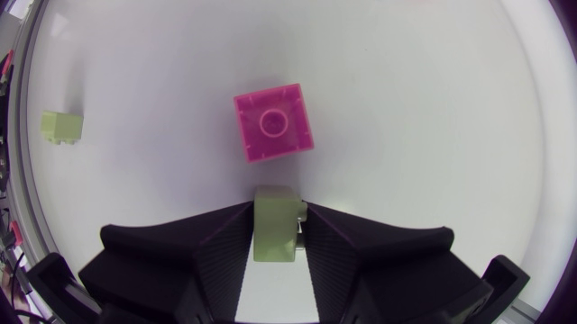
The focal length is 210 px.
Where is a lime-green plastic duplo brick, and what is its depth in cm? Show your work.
Location: (279, 205)
Opposite edges: (254, 223), (297, 224)
Span in the image = √((297 - 254)² + (224 - 223)²) = 43 px
Physical span ≈ 1.9 cm
Depth = focal length · physical span / span in the image = 210 · 1.9 / 43 = 9.3 cm
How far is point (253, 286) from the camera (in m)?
0.12
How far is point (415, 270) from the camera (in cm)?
3.6
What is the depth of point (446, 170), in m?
0.12
